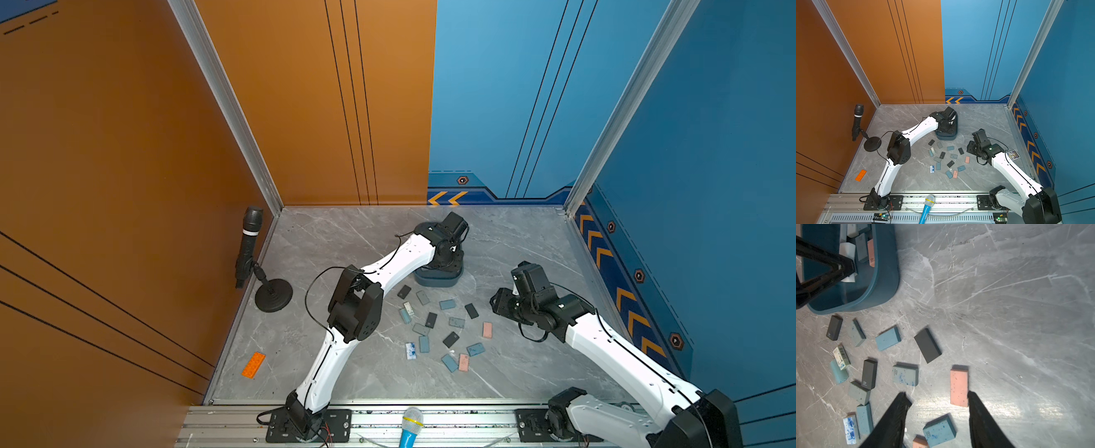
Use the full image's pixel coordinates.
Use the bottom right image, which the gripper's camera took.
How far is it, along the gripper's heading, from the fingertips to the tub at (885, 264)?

Approximately 0.147 m.

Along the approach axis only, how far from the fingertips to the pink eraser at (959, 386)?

Still 0.072 m.

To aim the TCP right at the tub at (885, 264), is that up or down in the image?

Nudge it up.

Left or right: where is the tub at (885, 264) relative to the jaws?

Going by the photo, left.

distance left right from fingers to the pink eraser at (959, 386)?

Probably 0.030 m right.

